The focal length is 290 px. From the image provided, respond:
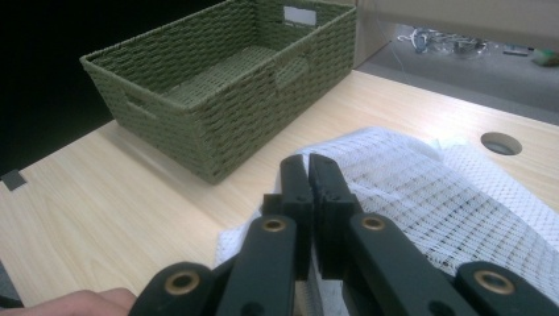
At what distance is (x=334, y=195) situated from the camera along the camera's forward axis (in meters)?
0.079

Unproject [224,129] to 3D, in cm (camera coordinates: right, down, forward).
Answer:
(-6.7, -3.5, 35.2)

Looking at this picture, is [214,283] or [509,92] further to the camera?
[509,92]

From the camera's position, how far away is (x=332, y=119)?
0.461 meters

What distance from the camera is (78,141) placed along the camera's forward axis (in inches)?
18.70

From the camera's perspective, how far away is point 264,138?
1.386ft

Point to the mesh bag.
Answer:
(421, 191)

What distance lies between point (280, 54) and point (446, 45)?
1958 mm

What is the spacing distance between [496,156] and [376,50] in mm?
1721

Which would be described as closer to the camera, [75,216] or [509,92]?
[75,216]

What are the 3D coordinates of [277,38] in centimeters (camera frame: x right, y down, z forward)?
(-0.3, -26.3, 63.0)

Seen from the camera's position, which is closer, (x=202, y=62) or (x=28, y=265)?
(x=28, y=265)

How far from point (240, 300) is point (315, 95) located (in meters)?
0.465

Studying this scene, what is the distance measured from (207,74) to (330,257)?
1.882 ft

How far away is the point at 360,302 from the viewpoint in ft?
0.218

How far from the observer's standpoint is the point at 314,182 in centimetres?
9.1

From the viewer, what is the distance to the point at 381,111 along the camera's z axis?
0.466 metres

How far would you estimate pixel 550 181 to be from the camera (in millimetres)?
342
